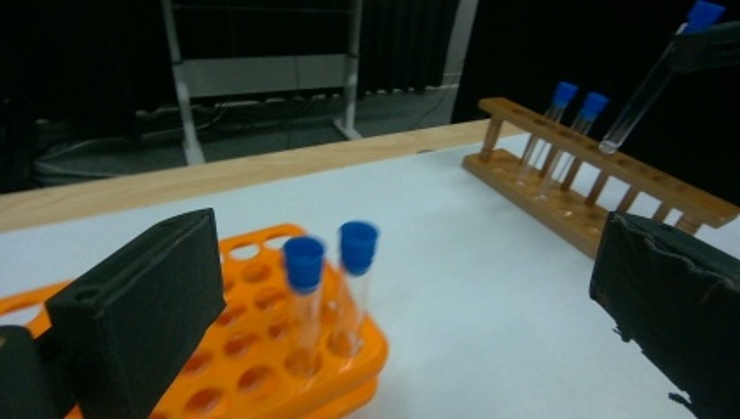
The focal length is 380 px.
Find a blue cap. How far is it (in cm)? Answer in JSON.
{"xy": [358, 233], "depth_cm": 15.5}
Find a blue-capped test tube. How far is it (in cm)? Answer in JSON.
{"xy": [566, 89], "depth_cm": 35.1}
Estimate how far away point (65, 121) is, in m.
1.561
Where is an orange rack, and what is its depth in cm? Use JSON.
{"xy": [234, 383], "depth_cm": 16.8}
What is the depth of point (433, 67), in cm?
259.7
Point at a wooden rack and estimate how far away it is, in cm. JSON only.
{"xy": [569, 212], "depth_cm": 38.1}
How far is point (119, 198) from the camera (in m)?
0.379
